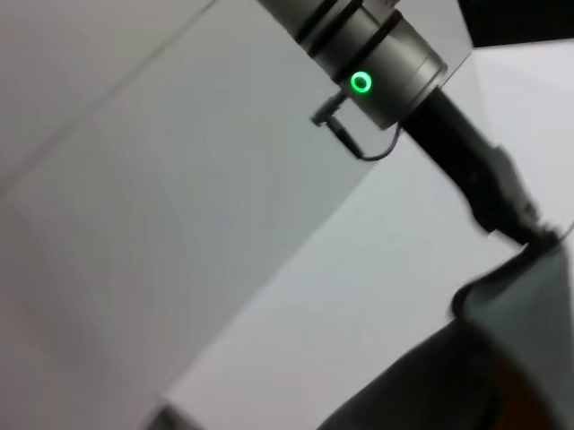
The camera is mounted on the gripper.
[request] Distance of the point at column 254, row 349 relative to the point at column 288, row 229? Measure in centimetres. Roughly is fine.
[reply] 19 centimetres.
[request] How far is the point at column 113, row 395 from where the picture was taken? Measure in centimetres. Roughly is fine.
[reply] 71 centimetres.
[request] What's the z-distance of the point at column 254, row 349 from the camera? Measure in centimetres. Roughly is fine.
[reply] 75 centimetres.
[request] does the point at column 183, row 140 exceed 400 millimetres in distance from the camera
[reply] Yes.
